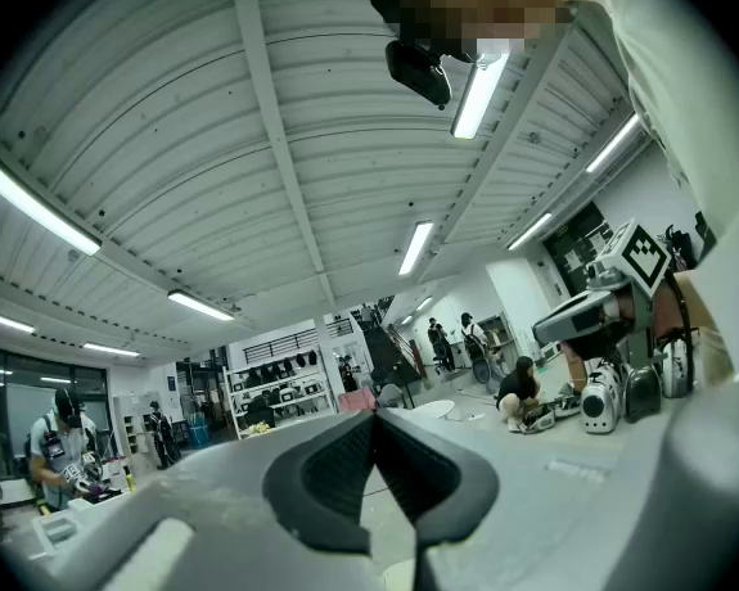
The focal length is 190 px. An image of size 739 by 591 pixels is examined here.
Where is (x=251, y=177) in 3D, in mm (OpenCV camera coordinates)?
(-970, -992, 1348)

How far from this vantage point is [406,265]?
288.7 cm

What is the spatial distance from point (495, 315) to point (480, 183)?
2690 millimetres

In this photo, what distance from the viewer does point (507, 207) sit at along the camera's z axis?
2831 millimetres

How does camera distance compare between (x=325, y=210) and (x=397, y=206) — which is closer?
(x=325, y=210)

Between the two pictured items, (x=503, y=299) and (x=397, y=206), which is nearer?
(x=397, y=206)

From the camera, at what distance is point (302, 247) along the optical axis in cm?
241.8

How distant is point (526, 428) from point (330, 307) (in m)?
3.875

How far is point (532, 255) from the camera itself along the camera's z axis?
3.962 m

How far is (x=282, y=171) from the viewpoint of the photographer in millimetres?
1229

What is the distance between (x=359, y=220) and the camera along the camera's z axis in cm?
229.1

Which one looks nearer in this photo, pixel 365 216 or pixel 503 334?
pixel 365 216

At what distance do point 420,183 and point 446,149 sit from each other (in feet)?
1.500

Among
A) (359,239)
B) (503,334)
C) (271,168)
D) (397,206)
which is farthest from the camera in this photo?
(503,334)

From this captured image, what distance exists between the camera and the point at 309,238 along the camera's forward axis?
2.007 metres

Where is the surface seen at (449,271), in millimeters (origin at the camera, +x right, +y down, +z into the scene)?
(1921, -590, 4509)

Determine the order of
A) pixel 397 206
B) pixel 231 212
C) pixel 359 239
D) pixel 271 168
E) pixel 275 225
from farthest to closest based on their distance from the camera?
1. pixel 359 239
2. pixel 397 206
3. pixel 275 225
4. pixel 231 212
5. pixel 271 168

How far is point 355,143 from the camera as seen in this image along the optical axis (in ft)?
4.551

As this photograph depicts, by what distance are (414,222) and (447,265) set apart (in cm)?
203.4

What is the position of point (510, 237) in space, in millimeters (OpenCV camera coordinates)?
(3055, -1315, 3634)

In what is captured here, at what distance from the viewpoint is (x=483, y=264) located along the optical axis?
3720 mm

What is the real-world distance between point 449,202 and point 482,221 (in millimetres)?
1117

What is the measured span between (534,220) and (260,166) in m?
4.333
